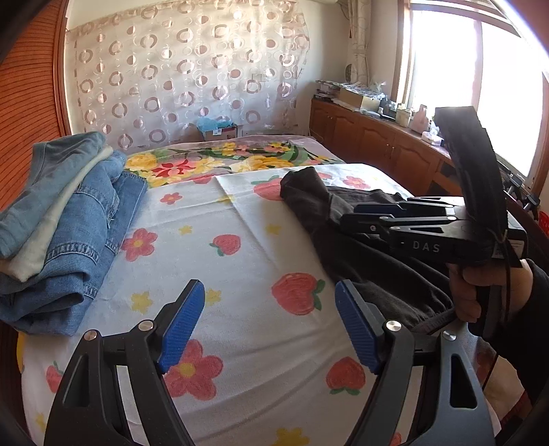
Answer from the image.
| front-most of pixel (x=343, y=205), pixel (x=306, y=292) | pixel (x=306, y=292) |
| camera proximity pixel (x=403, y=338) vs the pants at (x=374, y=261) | pixel (x=403, y=338) |
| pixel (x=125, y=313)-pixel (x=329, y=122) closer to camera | pixel (x=125, y=313) |
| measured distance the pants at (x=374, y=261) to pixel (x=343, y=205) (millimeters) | 83 |
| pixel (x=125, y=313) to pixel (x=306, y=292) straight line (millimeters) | 177 |
